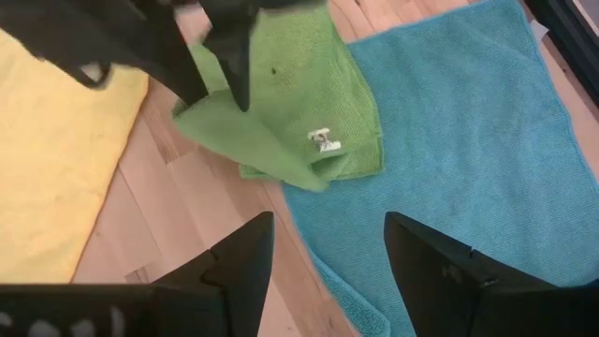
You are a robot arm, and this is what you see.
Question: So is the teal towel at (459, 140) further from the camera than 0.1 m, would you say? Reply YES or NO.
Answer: YES

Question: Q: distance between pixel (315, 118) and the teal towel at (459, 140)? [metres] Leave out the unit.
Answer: 0.143

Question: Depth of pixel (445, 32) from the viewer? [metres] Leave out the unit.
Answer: 0.307

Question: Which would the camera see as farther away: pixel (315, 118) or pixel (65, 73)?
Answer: pixel (65, 73)

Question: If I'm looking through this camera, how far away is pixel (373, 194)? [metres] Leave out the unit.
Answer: 0.295

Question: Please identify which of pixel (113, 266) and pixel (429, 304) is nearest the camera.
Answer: pixel (429, 304)

